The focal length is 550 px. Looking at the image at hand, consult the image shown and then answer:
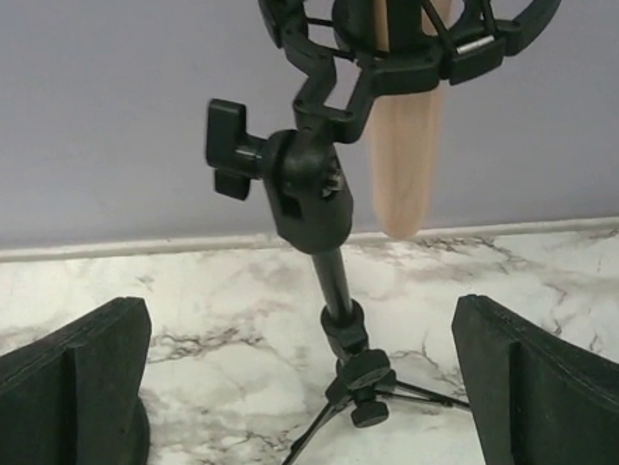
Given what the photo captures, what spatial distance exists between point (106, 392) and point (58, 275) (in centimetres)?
37.3

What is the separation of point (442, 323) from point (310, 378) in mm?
101

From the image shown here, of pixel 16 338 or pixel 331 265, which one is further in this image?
pixel 16 338

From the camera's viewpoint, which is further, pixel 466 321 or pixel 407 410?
pixel 407 410

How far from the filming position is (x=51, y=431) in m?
0.095

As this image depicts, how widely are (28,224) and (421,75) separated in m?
0.393

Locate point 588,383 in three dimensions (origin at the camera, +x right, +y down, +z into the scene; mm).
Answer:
(42, 23, 82)

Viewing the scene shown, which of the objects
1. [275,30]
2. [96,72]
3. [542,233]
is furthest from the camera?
[542,233]

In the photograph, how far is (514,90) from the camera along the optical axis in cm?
30.9

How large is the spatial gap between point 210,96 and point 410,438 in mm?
248

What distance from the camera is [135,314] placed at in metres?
0.137

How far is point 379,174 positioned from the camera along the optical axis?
0.263 metres

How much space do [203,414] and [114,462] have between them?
0.275 meters

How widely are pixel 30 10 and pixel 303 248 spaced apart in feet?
0.667

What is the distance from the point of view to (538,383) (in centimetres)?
9.2

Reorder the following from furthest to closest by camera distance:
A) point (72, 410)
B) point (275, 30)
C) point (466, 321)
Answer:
1. point (275, 30)
2. point (466, 321)
3. point (72, 410)

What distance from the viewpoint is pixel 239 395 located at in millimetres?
387

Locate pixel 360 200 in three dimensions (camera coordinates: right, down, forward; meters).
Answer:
(0.038, -0.023, 0.409)

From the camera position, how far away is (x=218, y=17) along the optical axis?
0.881 feet

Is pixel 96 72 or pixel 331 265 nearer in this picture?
pixel 331 265

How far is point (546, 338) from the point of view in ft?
0.342

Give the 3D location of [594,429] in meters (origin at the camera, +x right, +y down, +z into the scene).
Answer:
(0.039, 0.027, 0.073)

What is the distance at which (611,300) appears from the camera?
1.252 feet
